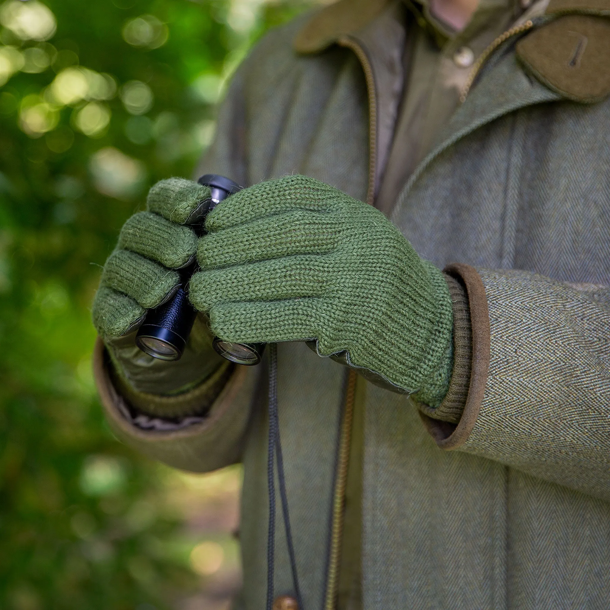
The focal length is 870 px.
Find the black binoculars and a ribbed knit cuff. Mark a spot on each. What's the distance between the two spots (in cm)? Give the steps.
Black binoculars: pixel (179, 309), depth ≈ 54.2 cm
Ribbed knit cuff: pixel (459, 357), depth ≈ 55.7 cm
Offset across the image ≈ 17.9 cm
Depth offset = 55.7 − 54.2 = 1.5 cm
Total distance = √(offset across the image² + depth offset²) = √(17.9² + 1.5²) = 18.0 cm
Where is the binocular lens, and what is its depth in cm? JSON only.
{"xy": [238, 351], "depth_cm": 53.7}
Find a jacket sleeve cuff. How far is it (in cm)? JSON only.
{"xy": [463, 366], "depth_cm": 55.6}
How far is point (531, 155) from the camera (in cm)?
63.1
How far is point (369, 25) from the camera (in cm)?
70.7
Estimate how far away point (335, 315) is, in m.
0.526
